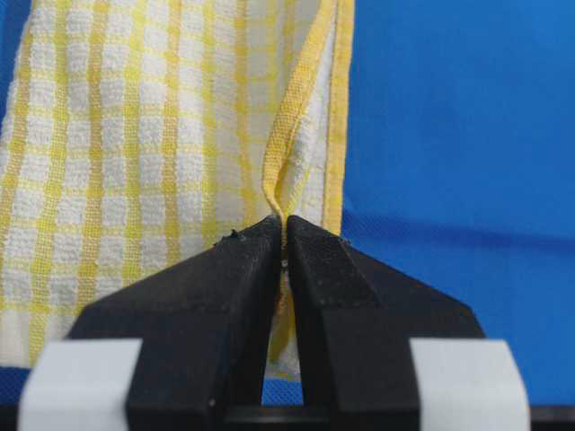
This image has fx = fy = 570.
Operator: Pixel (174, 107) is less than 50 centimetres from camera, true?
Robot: yes
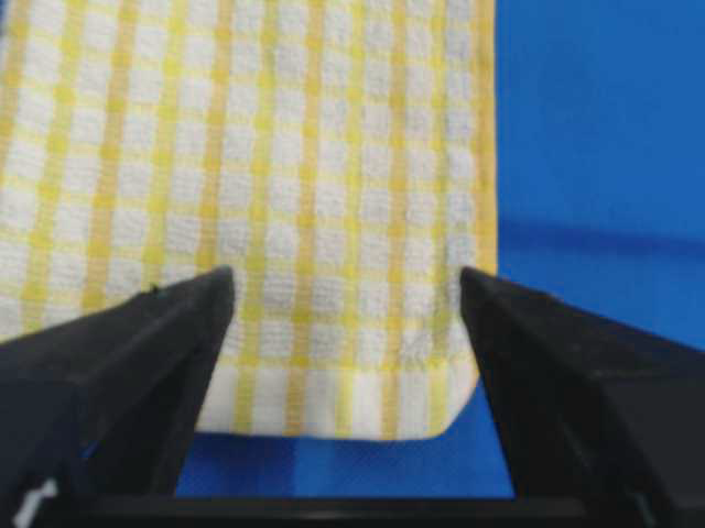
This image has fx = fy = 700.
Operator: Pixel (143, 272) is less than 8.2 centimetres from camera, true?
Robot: no
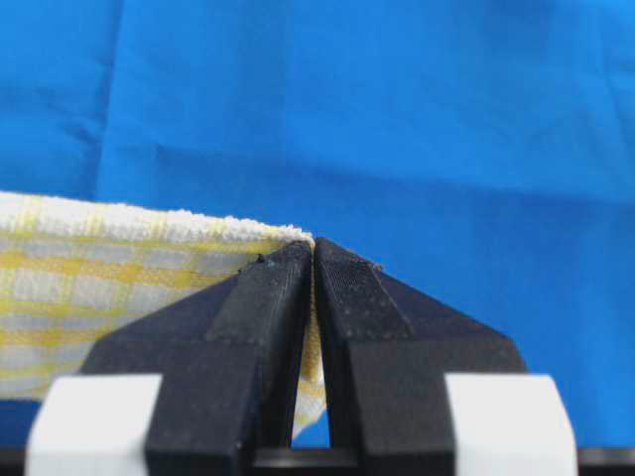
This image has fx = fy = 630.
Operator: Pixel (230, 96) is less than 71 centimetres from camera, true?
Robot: yes
